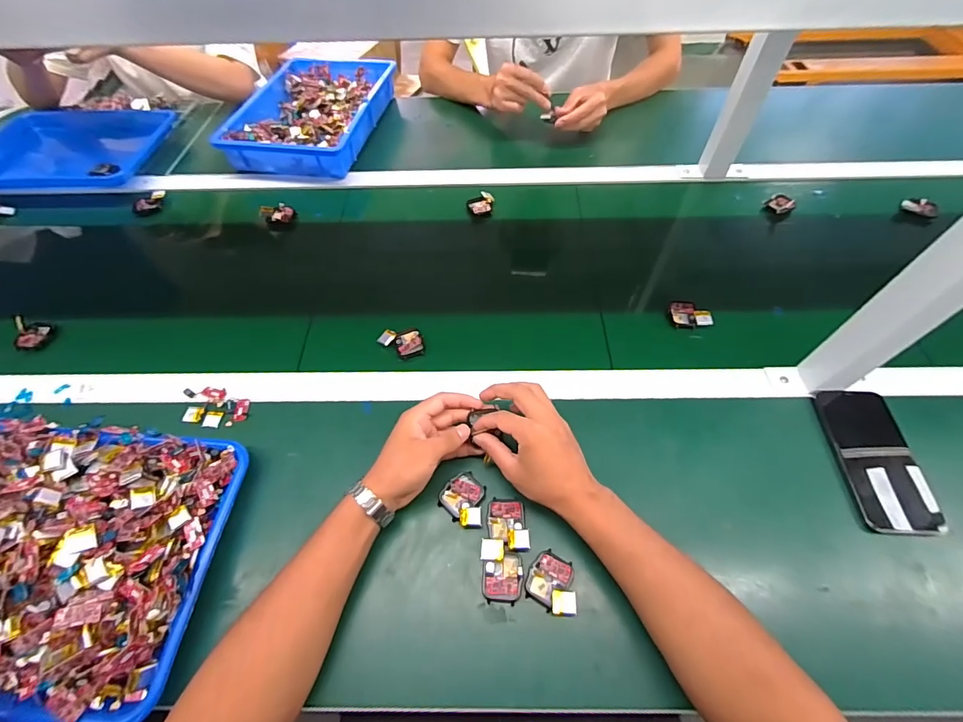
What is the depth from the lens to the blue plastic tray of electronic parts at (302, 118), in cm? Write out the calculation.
Edge pixels: (210, 142), (394, 66)
Real size parallel to the image plane ≈ 41.0 cm
Apparent size = √((394 − 210)² + (142 − 66)²) = 199 px
Focal length ≈ 420 px
Depth = focal length × real size ÷ apparent size = 420 × 41.0 ÷ 199 = 86.5 cm
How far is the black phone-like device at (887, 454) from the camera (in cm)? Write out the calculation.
Edge pixels: (843, 391), (911, 534)
Real size parallel to the image plane ≈ 17.6 cm
Apparent size = √((911 − 843)² + (534 − 391)²) = 158 px
Depth = focal length × real size ÷ apparent size = 420 × 17.6 ÷ 158 = 46.8 cm
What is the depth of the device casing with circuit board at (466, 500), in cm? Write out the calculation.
Edge pixels: (467, 471), (467, 527)
Real size parallel to the image plane ≈ 6.0 cm
Apparent size = 527 − 471 = 56 px
Depth = focal length × real size ÷ apparent size = 420 × 6.0 ÷ 56 = 45.0 cm
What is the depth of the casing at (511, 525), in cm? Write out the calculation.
Edge pixels: (509, 499), (509, 550)
Real size parallel to the image plane ≈ 5.3 cm
Apparent size = 550 − 499 = 51 px
Depth = focal length × real size ÷ apparent size = 420 × 5.3 ÷ 51 = 43.6 cm
